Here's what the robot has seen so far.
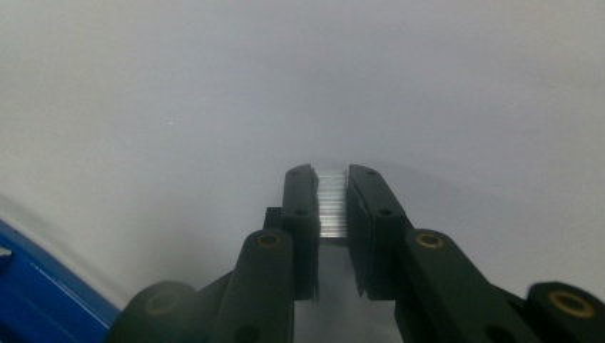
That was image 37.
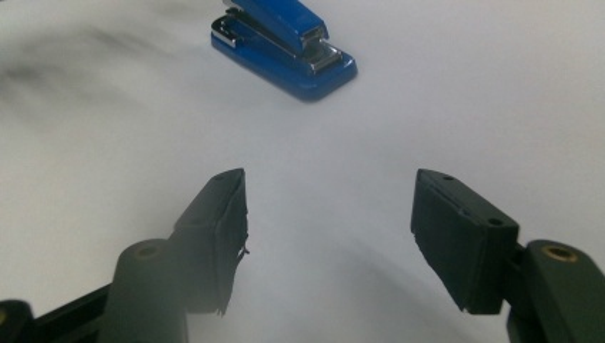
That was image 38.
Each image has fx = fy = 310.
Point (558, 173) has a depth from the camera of 150 mm.
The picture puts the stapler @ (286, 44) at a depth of 214 mm.
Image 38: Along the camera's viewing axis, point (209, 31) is 284 mm out.
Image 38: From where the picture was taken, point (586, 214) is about 136 mm away.
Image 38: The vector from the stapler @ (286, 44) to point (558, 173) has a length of 174 mm.
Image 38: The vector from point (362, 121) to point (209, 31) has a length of 182 mm.
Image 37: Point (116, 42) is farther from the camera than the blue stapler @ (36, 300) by 53 mm.
